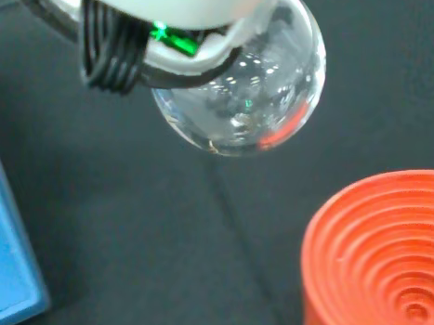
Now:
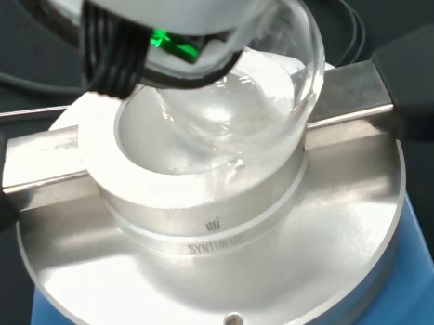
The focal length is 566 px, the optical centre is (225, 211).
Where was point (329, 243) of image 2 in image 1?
out of view
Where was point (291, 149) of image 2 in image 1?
out of view
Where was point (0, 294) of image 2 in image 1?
out of view
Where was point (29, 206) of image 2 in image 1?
out of view
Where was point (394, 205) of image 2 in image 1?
out of view
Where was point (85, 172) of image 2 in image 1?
out of view
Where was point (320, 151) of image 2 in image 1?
out of view
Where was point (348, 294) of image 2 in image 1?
out of view
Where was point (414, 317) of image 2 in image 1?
out of view
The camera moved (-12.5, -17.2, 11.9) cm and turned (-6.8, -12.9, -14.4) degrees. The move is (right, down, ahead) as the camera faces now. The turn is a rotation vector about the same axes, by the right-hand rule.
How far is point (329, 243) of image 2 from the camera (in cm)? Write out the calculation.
Same point in image 1: out of view, so can't triangulate
Depth by eye ≈ 18.5 cm
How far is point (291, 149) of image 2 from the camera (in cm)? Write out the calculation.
Same point in image 1: out of view, so can't triangulate
Depth by eye ≈ 17.7 cm
